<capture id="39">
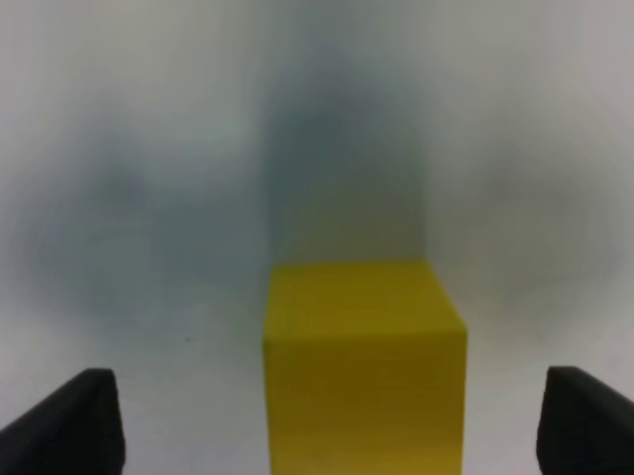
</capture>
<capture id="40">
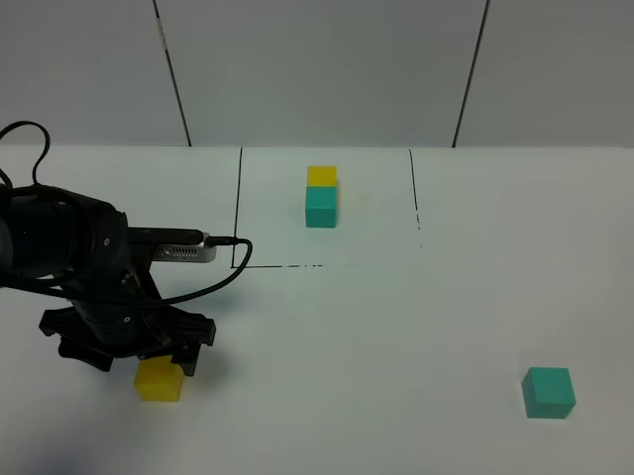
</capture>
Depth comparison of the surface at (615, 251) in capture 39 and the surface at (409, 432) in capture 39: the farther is the surface at (615, 251) in capture 39.
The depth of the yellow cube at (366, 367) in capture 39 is twelve centimetres.
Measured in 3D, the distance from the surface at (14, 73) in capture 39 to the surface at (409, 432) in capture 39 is eleven centimetres.
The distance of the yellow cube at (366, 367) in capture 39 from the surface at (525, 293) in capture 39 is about six centimetres.
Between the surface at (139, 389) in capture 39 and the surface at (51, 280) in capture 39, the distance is four centimetres.
